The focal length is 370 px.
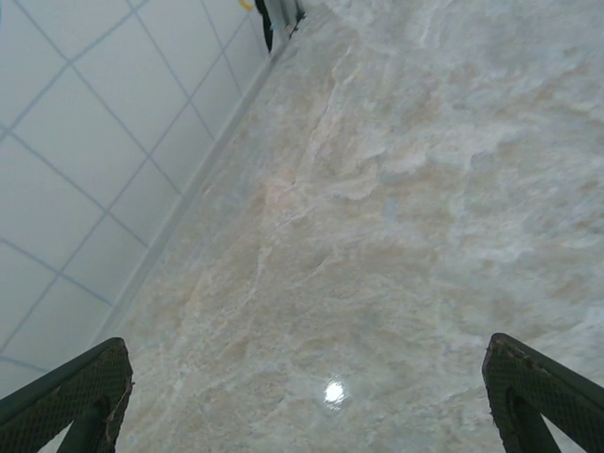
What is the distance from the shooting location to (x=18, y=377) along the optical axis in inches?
11.33

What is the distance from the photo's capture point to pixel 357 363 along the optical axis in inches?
8.99

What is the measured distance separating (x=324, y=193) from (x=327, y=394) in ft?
0.511

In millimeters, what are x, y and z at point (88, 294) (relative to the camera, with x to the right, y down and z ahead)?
(-192, 59, 331)

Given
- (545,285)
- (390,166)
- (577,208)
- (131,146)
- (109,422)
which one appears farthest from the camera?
(131,146)

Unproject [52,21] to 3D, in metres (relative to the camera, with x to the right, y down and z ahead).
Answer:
(-0.182, -0.153, 0.268)

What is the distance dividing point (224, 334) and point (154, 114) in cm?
23.4

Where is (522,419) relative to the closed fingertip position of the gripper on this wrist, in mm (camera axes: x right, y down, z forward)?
(48, 9, -14)

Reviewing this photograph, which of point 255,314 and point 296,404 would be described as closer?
point 296,404

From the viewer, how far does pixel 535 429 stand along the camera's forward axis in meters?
0.080

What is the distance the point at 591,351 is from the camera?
0.199 meters

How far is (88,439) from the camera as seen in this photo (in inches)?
3.17

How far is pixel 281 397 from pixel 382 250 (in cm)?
12.0

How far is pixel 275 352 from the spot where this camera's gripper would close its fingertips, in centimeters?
15.9

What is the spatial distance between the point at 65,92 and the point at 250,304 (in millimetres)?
219

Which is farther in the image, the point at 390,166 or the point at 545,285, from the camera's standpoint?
the point at 390,166

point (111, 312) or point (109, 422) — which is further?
point (111, 312)

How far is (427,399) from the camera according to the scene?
20.7 cm

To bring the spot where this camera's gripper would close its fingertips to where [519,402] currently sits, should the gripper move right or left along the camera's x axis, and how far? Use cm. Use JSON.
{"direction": "right", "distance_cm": 4.7}

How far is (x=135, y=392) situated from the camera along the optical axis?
0.842ft

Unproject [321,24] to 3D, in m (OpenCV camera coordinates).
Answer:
(0.026, -0.261, 0.465)

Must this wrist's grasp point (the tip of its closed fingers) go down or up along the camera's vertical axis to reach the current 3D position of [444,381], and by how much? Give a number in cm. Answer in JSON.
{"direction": "down", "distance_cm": 5.4}

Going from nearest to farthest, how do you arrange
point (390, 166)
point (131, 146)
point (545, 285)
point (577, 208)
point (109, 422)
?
point (109, 422) → point (545, 285) → point (577, 208) → point (390, 166) → point (131, 146)

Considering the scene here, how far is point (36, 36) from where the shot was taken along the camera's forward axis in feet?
0.854

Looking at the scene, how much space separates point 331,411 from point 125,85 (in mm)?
317

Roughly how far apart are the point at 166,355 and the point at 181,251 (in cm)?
8.9

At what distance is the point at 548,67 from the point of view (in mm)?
322
